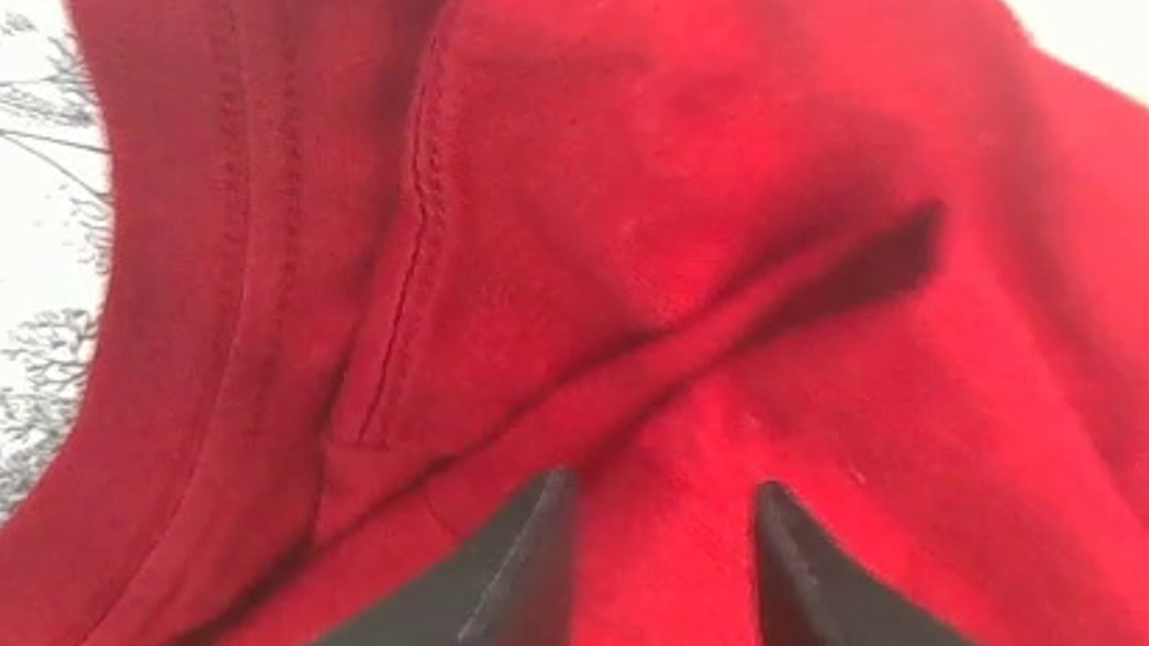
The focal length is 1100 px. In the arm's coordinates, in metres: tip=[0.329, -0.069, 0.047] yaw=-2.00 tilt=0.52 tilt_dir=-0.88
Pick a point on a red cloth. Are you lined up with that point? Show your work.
Red cloth: at (560, 124)
Spot straight below the gripper: (622, 430)
Error right in the image ≈ -0.009 m
Error up in the image ≈ 0.049 m
Image right, in the arm's axes = (cos(yaw), sin(yaw)) = (cos(-2.00), sin(-2.00)) = (-0.416, -0.909)
Image up, in the arm's axes = (-sin(yaw), cos(yaw)) = (0.909, -0.416)
Move = error right × image right + error up × image up = -0.009 × (-0.416, -0.909) + 0.049 × (0.909, -0.416) = (0.048, -0.012) m
New position = tip + move = (0.329, -0.069) + (0.048, -0.012) = (0.377, -0.081) m
Length of the move = √(0.048² + (-0.012)²) = 0.049 m
Lined up (within 0.02 m)? 0.049 ≥ 0.02, so no
